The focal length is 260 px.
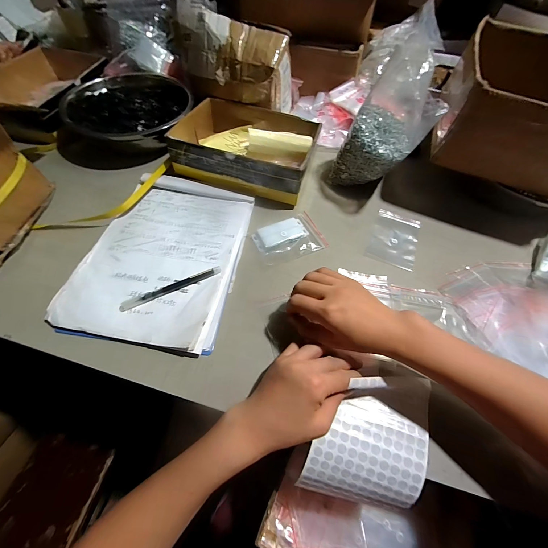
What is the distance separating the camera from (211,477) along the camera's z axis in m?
0.254

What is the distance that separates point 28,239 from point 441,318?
64.4 centimetres

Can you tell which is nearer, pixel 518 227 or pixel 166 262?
pixel 166 262

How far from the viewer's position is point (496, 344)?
1.178ft

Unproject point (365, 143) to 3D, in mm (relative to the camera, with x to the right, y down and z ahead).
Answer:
(156, -224, 445)

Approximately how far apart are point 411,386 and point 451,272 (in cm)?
21.7

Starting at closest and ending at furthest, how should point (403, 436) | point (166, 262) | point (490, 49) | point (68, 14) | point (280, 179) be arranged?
point (403, 436) → point (166, 262) → point (280, 179) → point (490, 49) → point (68, 14)

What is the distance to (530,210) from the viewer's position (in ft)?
1.562

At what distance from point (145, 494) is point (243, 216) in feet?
1.265

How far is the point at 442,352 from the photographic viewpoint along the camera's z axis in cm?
27.2

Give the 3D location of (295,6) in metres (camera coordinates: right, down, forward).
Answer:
(0.045, -0.559, 0.544)

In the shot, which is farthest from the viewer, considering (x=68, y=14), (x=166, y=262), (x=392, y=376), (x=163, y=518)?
(x=68, y=14)

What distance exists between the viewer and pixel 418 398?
318 mm

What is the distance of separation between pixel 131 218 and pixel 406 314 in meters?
0.438

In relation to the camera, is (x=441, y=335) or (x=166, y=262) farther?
(x=166, y=262)

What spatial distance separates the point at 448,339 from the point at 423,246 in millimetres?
228

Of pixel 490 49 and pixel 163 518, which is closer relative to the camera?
pixel 163 518

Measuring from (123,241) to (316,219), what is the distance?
0.323 m

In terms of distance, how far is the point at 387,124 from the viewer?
17.48 inches

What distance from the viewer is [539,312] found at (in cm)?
36.9

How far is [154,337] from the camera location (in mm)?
335

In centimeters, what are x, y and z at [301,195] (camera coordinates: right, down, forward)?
(5.1, -15.0, 49.4)

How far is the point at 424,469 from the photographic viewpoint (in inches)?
11.20
